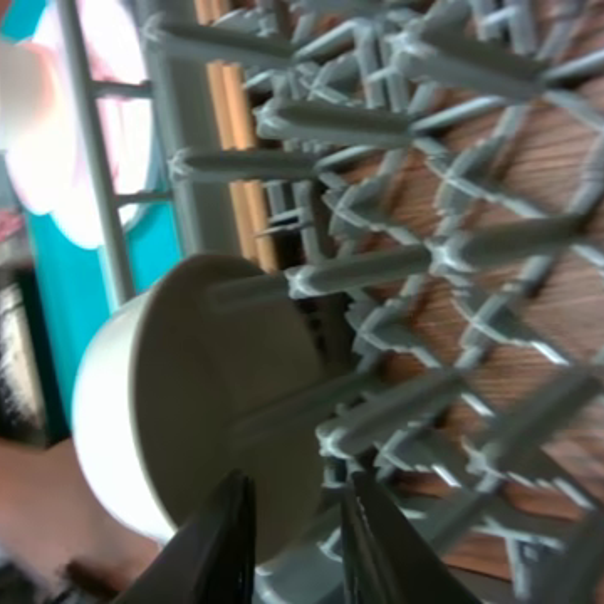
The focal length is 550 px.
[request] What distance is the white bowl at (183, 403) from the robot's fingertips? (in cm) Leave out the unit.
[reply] 9.6
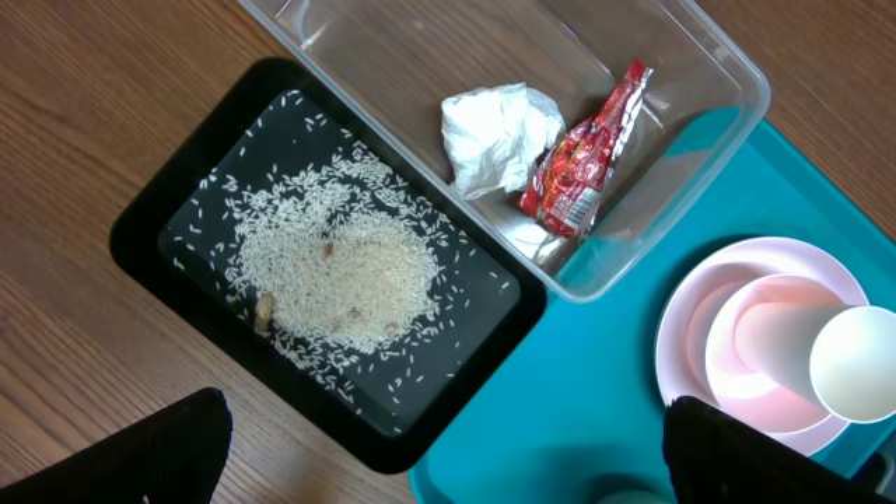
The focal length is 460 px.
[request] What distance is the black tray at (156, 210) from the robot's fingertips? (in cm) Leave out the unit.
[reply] 32.6
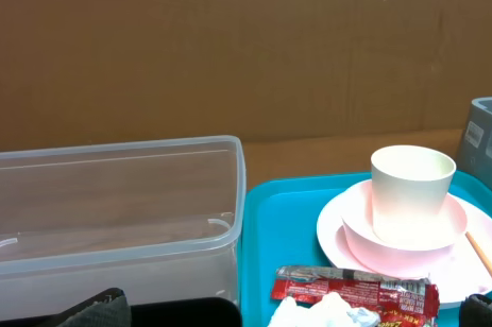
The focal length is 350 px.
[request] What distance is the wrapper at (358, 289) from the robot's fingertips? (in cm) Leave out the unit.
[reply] 18.9
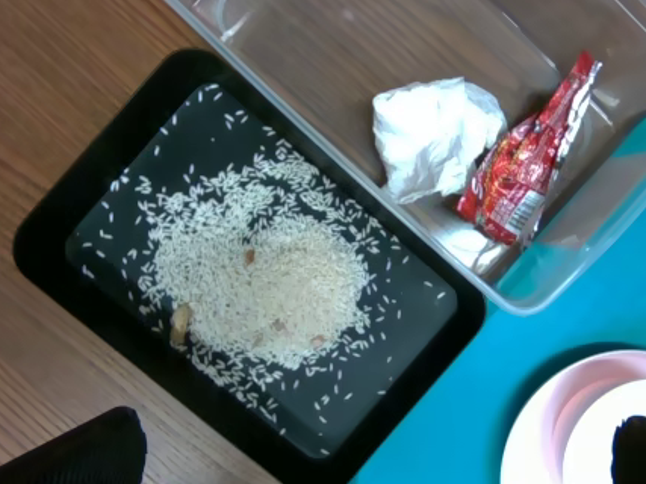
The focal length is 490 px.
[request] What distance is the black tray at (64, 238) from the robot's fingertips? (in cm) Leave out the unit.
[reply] 33.9
